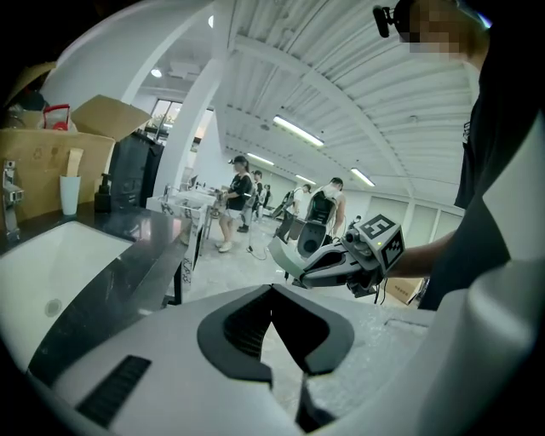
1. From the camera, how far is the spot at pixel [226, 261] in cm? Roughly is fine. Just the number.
185
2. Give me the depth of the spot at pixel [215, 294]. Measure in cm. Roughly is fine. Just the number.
116
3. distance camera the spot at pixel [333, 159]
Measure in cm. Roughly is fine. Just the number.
353
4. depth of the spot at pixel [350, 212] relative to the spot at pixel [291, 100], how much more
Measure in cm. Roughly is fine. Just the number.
290
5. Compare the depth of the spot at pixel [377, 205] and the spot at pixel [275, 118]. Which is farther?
spot at pixel [377, 205]
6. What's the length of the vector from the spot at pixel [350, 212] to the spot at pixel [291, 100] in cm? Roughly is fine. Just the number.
445
